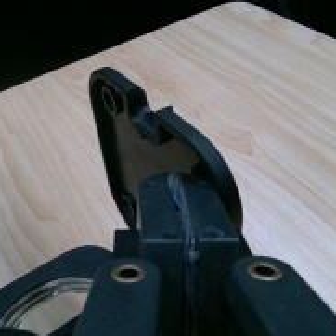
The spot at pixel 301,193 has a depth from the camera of 0.294 meters.
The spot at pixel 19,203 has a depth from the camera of 0.316 meters.
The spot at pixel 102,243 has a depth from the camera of 0.279 meters.
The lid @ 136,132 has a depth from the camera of 0.153 meters.
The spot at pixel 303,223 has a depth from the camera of 0.275 meters.
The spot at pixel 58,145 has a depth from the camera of 0.364 meters.
